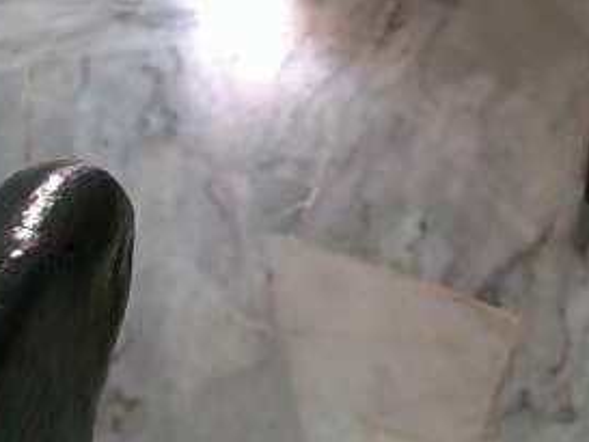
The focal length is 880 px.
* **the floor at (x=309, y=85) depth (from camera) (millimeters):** 1349
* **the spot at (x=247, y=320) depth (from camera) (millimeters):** 1028
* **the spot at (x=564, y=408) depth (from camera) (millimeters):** 936
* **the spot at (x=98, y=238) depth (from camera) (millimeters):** 89
